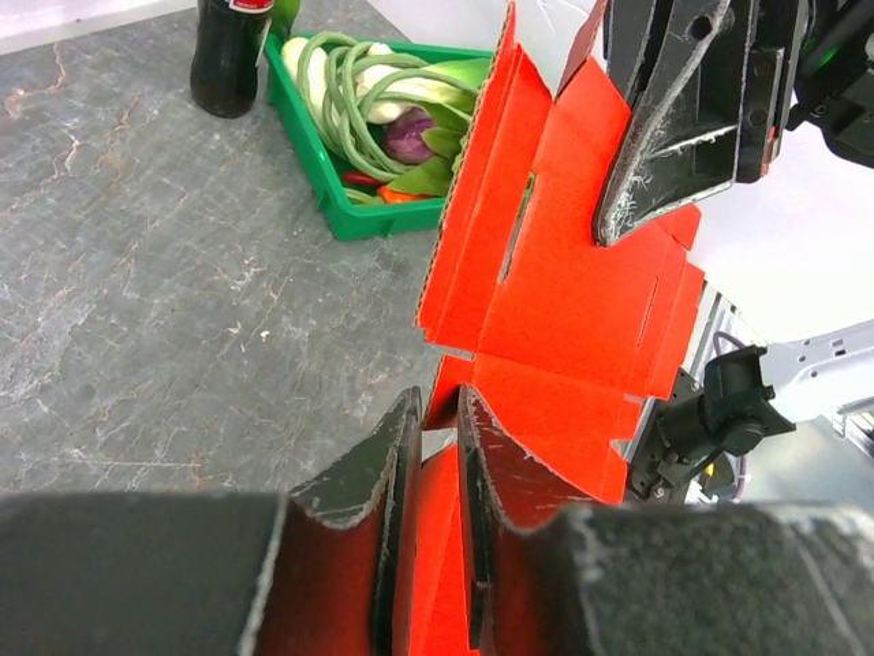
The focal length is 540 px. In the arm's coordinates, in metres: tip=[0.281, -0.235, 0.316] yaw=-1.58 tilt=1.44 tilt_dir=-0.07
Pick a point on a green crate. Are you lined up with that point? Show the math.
Green crate: at (350, 222)
Spot straight below the gripper: (427, 409)
Offset right in the picture ~ 0.015 m, after correcting for the viewing angle (in raw pixels, the point is left of the landing spot)
Offset up in the picture ~ 0.296 m
Picture right, in the arm's axes = (cos(yaw), sin(yaw)) = (cos(-1.58), sin(-1.58)) = (-0.009, -1.000)
Picture up, in the arm's axes = (-sin(yaw), cos(yaw)) = (1.000, -0.009)
Move = offset right * picture right + offset up * picture up = 0.015 * (-0.009, -1.000) + 0.296 * (1.000, -0.009) = (0.296, -0.018) m
Target = tip + move = (0.281, -0.235) + (0.296, -0.018) = (0.577, -0.253) m
Distance to move = sqrt(0.296**2 + (-0.018)**2) = 0.297 m
Lined up (within 0.02 m)? 0.297 >= 0.02, so no
